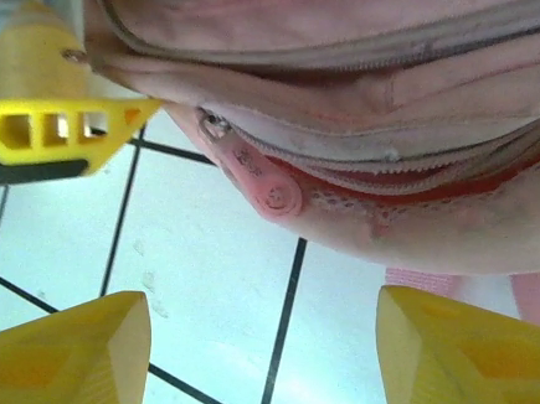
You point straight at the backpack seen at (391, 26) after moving 3.7 cm right and 3.8 cm up.
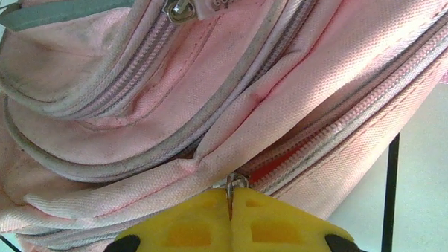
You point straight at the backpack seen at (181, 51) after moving 2.0 cm left and 3.4 cm up.
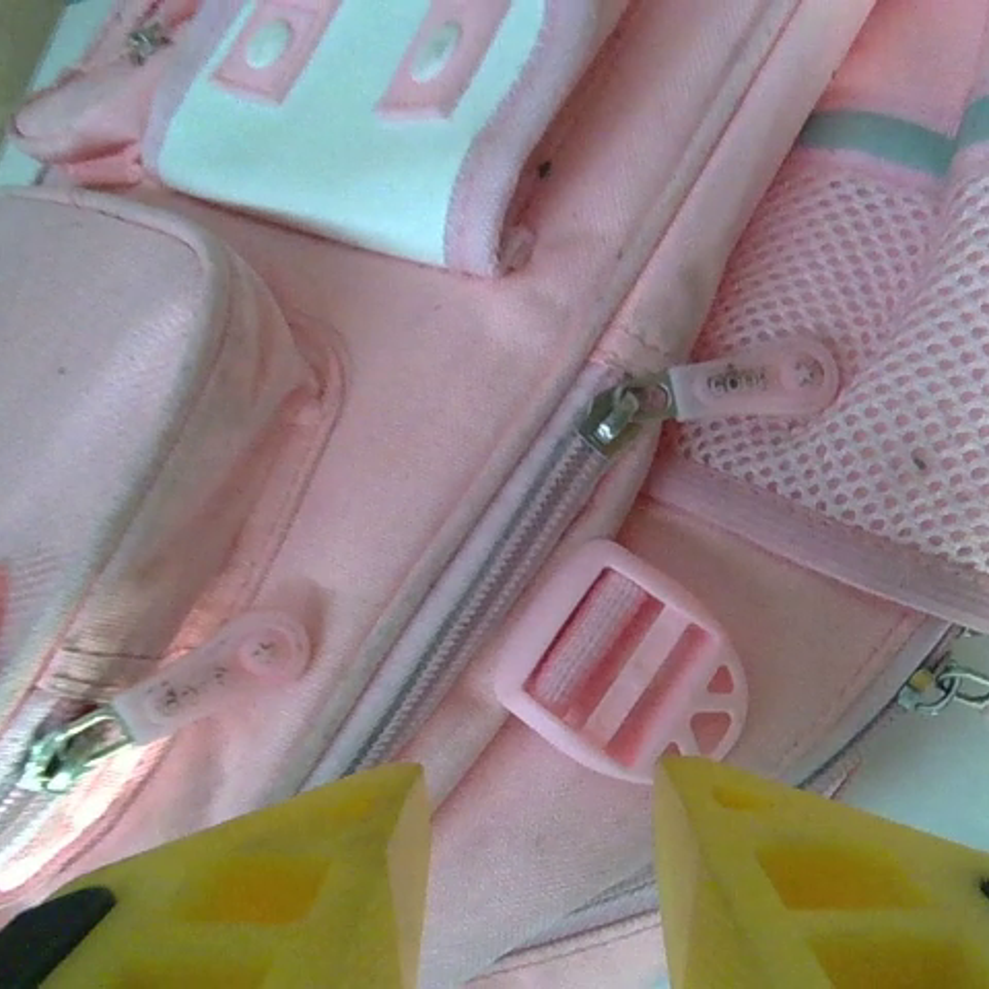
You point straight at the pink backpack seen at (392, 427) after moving 2.5 cm left and 2.0 cm up.
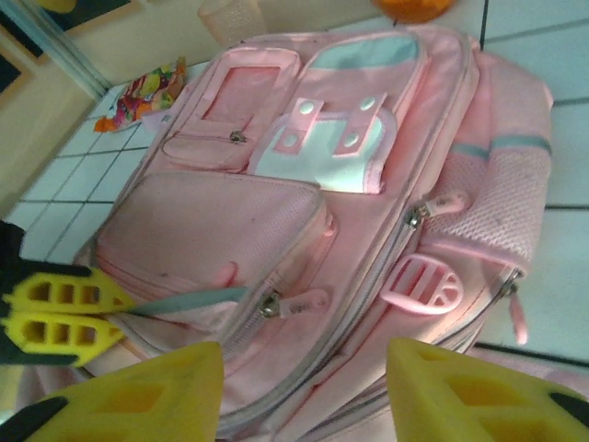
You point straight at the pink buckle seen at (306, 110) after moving 0.7 cm right and 2.3 cm up.
